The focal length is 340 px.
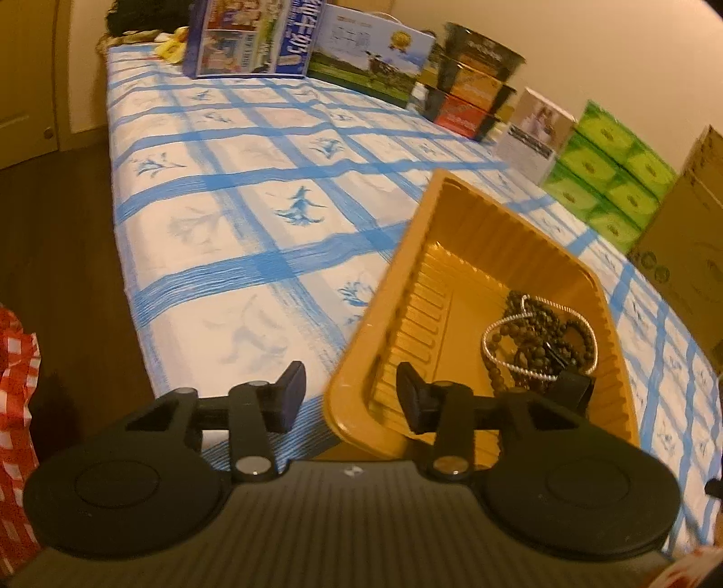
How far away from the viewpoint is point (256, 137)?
1.251 ft

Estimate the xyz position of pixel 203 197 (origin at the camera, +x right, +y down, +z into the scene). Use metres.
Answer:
(-0.133, -0.080, 0.270)

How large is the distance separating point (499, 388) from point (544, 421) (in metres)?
0.154

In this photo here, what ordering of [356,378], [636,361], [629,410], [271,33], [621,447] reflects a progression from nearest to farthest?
[621,447] < [356,378] < [629,410] < [636,361] < [271,33]

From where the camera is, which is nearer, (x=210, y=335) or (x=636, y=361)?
(x=210, y=335)

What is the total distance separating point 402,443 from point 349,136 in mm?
462

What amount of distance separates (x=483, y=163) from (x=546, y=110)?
0.214m

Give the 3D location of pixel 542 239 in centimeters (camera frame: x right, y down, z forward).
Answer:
(18.5, -4.6, 28.9)

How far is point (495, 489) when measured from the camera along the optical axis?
0.161 feet

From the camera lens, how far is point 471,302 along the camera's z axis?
0.282 meters

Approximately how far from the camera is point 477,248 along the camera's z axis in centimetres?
31.4

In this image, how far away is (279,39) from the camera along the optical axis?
1.842 ft

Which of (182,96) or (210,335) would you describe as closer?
(210,335)

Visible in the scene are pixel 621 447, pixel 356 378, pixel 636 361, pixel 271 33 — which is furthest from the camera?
pixel 271 33

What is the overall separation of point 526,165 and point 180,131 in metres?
0.685

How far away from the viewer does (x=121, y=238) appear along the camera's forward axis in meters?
0.221

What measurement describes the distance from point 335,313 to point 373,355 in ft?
0.321

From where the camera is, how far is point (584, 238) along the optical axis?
0.541m

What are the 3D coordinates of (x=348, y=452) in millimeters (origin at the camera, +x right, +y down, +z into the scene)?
(-3, 86, 161)

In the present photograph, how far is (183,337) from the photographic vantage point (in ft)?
0.577

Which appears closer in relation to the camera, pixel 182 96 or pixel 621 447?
pixel 621 447

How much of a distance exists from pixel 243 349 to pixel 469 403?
0.449 ft

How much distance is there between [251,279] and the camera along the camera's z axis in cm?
22.5
